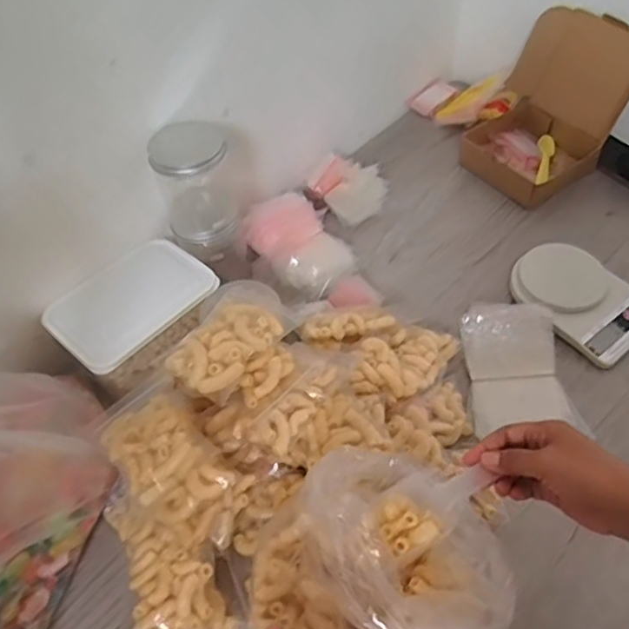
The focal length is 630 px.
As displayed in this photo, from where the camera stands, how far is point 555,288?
2.691 feet

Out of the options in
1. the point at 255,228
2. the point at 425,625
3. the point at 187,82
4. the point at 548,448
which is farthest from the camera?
the point at 255,228

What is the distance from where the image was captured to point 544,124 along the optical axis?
3.372ft

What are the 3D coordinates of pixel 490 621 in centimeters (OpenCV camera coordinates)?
(12.2, 21.3, 43.8)

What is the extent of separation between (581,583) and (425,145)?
2.354 feet

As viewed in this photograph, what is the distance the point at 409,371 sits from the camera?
2.366 ft

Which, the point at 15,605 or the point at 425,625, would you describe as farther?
the point at 15,605

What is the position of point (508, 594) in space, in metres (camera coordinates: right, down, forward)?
(0.145, 0.208, 0.468)

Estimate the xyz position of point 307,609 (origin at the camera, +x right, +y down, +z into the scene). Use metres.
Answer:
(-0.006, 0.248, 0.538)

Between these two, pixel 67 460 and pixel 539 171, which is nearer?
pixel 67 460

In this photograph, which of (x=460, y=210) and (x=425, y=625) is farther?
(x=460, y=210)

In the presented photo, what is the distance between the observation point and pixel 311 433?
0.647m

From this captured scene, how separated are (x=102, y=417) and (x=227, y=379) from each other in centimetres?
17.6

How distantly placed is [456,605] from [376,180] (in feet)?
2.097

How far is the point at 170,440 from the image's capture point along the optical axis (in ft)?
1.961

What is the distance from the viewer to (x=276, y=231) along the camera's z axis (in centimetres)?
87.3

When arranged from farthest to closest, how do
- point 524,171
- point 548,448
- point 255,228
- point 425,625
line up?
point 524,171 > point 255,228 > point 548,448 > point 425,625

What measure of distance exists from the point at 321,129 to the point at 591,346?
507 mm

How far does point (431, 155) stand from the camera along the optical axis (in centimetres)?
104.9

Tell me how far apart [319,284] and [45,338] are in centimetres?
34.3

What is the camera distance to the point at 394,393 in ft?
2.337

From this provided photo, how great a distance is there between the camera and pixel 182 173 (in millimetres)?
717

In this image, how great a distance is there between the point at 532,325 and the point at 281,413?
1.168 feet
